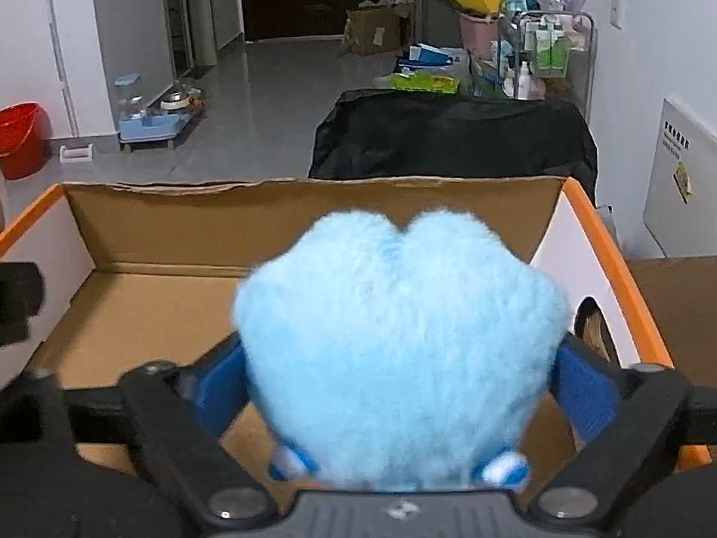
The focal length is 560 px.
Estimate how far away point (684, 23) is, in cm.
107.4
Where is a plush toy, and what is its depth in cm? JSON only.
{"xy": [402, 357], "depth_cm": 11.0}
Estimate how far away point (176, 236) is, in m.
0.338
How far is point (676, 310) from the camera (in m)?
0.312
